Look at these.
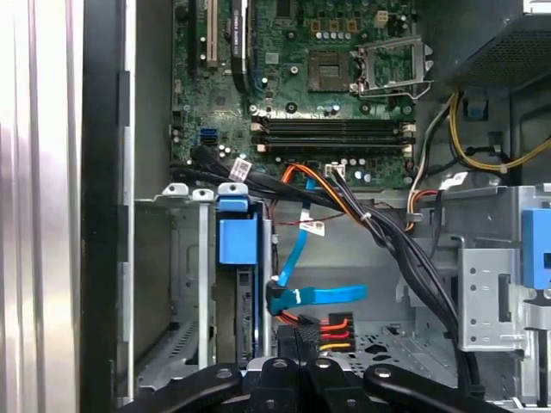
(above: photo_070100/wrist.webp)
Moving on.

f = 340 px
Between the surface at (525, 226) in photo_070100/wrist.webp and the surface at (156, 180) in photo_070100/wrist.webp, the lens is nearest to the surface at (525, 226) in photo_070100/wrist.webp.
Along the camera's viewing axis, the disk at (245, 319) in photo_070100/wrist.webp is 8.1 inches out.
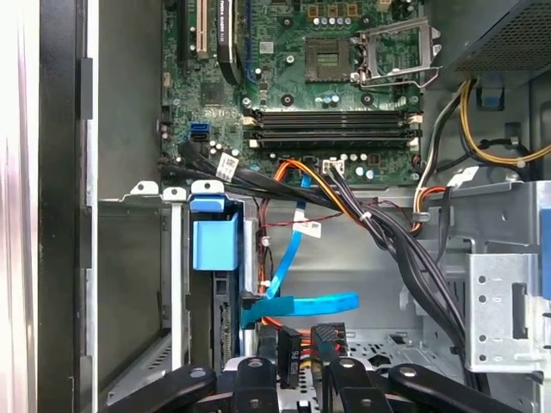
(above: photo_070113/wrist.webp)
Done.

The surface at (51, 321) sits 6.6 inches from the camera.
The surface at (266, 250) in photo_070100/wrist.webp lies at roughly 8.4 inches from the camera.
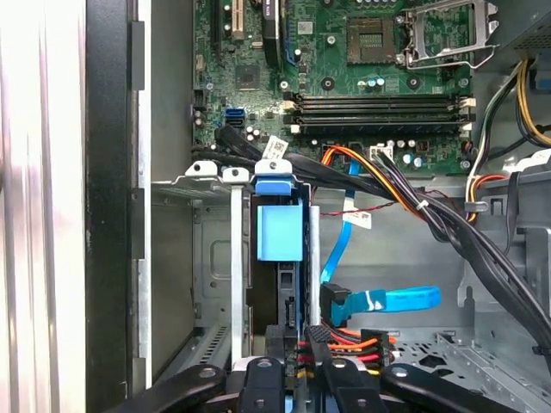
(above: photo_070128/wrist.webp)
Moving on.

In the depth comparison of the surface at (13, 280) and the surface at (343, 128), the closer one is the surface at (343, 128).
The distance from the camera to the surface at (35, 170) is 13.0 inches.
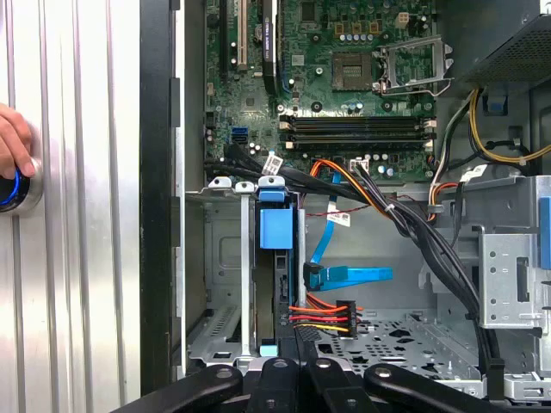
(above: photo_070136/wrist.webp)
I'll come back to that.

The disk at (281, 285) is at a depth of 9.1 inches.
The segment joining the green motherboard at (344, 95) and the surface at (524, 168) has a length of 7.6 inches.
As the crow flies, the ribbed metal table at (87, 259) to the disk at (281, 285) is 10.8 inches.
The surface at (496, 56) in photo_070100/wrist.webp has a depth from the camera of 10.3 inches.
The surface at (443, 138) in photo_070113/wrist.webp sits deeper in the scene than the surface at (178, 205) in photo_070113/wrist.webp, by 5.5 inches.
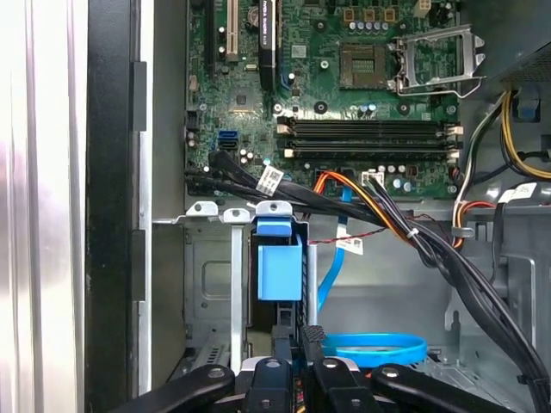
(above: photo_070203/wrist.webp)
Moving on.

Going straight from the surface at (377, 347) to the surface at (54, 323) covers 11.8 inches.
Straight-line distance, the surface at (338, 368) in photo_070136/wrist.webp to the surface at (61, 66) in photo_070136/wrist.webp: 17.6 inches.
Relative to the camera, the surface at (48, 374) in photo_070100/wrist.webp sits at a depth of 14.1 inches.
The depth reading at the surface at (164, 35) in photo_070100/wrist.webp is 12.5 inches.
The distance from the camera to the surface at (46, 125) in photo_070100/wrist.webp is 14.2 inches.
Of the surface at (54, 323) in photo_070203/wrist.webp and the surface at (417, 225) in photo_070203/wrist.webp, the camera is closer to the surface at (417, 225) in photo_070203/wrist.webp.
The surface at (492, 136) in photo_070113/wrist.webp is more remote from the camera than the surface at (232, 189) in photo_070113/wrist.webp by 2.5 inches.
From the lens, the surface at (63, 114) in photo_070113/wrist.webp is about 6.6 inches away.
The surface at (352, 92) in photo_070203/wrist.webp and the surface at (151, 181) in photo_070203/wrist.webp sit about 8.6 inches from each other.
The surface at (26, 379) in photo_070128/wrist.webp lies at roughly 13.0 inches from the camera.
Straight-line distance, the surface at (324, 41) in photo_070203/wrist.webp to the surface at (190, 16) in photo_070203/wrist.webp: 4.9 inches.
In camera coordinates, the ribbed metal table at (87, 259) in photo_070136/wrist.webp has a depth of 15.4 inches.
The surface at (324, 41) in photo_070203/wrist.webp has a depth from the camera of 12.1 inches.
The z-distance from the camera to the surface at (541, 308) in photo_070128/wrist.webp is 7.4 inches.
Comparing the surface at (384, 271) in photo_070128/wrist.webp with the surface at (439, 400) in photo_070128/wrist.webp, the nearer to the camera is the surface at (439, 400) in photo_070128/wrist.webp.
